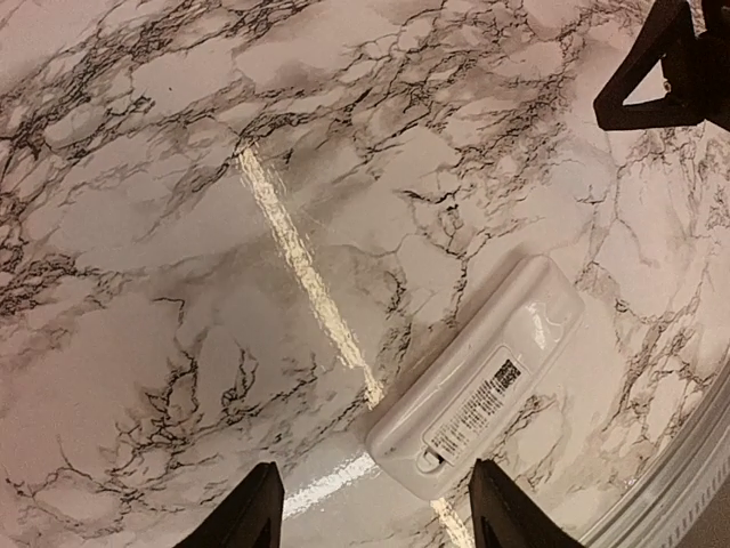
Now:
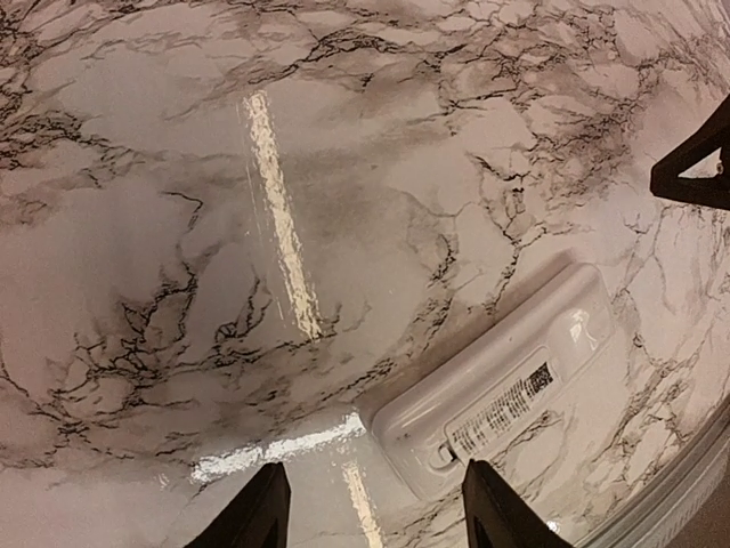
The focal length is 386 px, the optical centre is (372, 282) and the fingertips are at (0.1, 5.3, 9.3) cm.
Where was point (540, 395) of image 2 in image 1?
[511, 389]
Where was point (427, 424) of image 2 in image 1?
[408, 436]
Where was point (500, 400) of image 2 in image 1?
[469, 402]
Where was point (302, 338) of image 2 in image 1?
[290, 387]
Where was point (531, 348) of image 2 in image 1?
[490, 351]
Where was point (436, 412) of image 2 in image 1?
[412, 425]
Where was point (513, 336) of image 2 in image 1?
[471, 343]
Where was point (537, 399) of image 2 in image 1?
[509, 393]
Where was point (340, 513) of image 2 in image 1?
[363, 524]
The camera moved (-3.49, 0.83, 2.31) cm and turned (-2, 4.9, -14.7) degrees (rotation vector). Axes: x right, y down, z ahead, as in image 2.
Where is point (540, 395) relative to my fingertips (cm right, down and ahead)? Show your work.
Match in image 1: (511, 389)
Lens distortion: too large to triangulate
Estimated depth ≈ 14.6 cm
Right of the camera ≈ 7.0 cm
Down from the camera ≈ 4.7 cm
From the fingertips = (right, down, depth) - fingertips = (7.0, 4.7, 14.6) - (0.1, 5.3, 9.3) = (6.9, -0.6, 5.3) cm
If I closed now, would that point be between the fingertips? no
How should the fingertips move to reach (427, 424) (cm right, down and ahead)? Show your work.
Match in image 1: (408, 436)
Lens distortion: small
With the camera's turn undone = (408, 436) rotated by (2, -4.9, 14.7) degrees = (337, 421)
Parallax in x = 337 - 427 = -90 px
Pixels from centre = 337 - 372 = -35 px
Depth = (focal length * move right - pixels from centre * move ahead) / parallax = (386 * (-3.49) - (-35) * 2.31) / (-90) = (-1347.14 - (-80.85)) / (-90) = -1266.29 / (-90) = 14.1 cm
Right of the camera ≈ 2.1 cm
Down from the camera ≈ 5.5 cm
From the fingertips = (right, down, depth) - fingertips = (2.1, 5.5, 14.1) - (0.1, 5.3, 9.3) = (2.0, 0.2, 4.8) cm
If I closed now, would that point be between the fingertips? no
